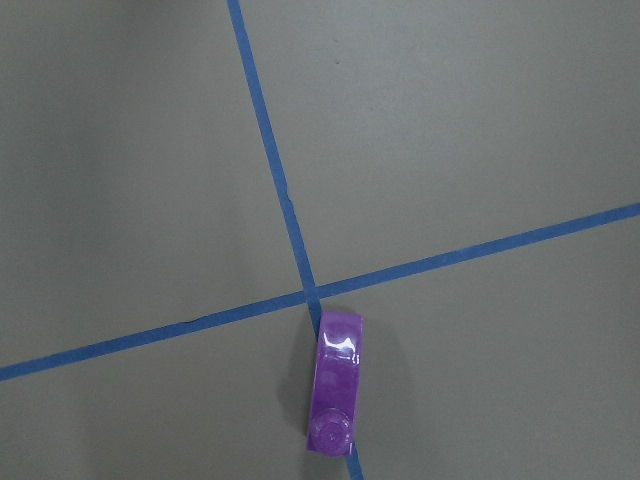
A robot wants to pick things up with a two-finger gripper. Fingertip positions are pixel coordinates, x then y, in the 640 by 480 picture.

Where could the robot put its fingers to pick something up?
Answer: [[299, 373], [373, 382]]

